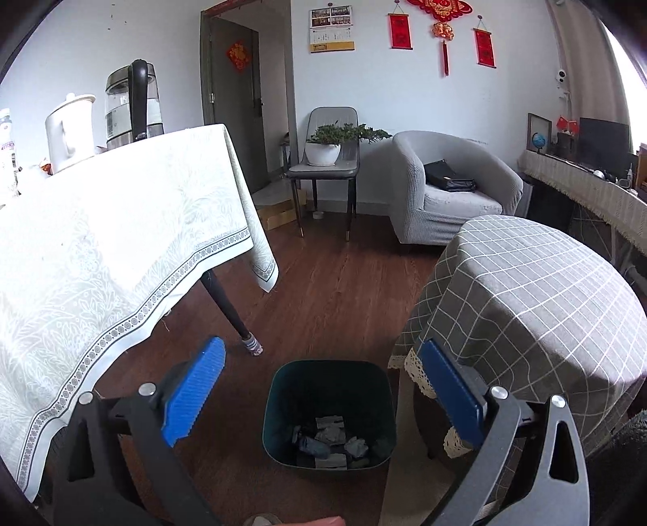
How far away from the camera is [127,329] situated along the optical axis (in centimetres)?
28.1

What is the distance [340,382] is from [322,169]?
1175 mm

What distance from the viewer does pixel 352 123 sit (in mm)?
1448

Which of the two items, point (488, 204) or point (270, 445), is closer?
point (270, 445)

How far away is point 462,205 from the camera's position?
105.7cm

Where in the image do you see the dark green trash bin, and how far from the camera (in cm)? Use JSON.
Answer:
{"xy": [330, 412], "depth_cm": 58.9}

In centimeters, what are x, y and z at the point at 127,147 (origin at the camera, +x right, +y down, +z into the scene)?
(-27.4, -17.2, 24.0)

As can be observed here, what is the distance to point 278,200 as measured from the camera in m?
2.284

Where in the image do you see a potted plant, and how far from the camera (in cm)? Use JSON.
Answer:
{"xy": [327, 144], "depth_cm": 130.7}

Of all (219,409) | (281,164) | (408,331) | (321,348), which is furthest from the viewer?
(281,164)

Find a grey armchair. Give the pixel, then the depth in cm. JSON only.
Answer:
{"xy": [449, 189], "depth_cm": 118.0}

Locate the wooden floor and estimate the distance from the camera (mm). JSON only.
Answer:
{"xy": [332, 291], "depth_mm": 1099}

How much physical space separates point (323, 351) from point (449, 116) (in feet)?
5.448

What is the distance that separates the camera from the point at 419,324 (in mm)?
521

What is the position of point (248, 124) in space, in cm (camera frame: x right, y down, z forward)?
(-78.8, -154.7, 226.4)

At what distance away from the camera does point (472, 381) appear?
7.1cm

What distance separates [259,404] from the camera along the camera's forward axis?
0.656 metres

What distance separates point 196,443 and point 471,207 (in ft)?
4.849

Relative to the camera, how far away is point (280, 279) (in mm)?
1200

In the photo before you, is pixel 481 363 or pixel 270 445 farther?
pixel 270 445

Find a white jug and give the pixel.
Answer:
(68, 129)

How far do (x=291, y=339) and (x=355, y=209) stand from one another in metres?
1.209
